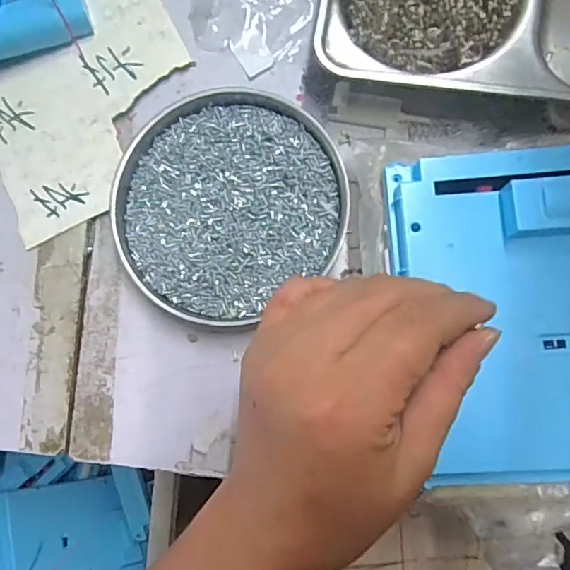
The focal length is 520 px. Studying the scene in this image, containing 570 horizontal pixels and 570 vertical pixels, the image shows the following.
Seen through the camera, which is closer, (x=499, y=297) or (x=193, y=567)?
(x=193, y=567)

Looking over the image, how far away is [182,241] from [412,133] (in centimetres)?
15.4

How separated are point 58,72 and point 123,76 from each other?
44 millimetres

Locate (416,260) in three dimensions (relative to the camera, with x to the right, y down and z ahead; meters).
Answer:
(0.064, -0.012, 0.257)

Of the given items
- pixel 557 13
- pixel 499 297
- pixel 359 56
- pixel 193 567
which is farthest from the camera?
pixel 557 13

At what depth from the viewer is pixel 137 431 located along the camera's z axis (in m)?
0.32

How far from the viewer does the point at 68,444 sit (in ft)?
1.03

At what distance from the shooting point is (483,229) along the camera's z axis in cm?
25.4

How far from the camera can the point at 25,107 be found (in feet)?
1.10

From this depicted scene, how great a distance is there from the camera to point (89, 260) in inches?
12.84

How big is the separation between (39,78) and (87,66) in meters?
0.04

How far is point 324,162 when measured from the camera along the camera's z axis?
30.7 cm

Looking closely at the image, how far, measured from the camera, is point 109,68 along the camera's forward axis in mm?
331

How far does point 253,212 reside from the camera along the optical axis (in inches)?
12.38

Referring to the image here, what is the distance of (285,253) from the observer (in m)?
0.31

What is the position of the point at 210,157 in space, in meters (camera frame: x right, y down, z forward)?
(-0.046, -0.079, 0.318)

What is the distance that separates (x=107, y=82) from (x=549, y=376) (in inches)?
12.01

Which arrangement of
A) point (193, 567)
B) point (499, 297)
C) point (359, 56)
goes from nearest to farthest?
point (193, 567), point (499, 297), point (359, 56)

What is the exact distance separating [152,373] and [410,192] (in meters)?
0.18

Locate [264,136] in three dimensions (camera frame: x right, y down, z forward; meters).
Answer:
(-0.013, -0.089, 0.313)

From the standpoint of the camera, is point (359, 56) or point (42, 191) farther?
point (42, 191)

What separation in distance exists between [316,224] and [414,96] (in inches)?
3.82

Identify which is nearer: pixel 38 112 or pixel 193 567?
pixel 193 567
